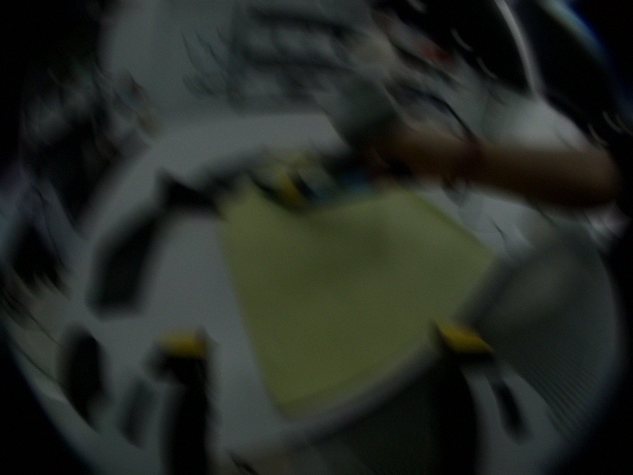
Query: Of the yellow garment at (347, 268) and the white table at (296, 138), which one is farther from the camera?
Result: The white table is more distant.
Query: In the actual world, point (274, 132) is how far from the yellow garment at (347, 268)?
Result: 52.7 centimetres
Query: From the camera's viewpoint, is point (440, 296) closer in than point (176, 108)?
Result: Yes.
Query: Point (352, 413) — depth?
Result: Depth: 11.6 centimetres.
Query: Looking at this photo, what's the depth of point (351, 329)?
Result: 17.1 centimetres from the camera.
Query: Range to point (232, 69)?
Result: Close to 175.9 centimetres.
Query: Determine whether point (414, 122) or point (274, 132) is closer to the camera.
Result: Point (274, 132), by the look of it.
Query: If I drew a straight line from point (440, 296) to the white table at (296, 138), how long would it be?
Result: Just about 51.9 centimetres.
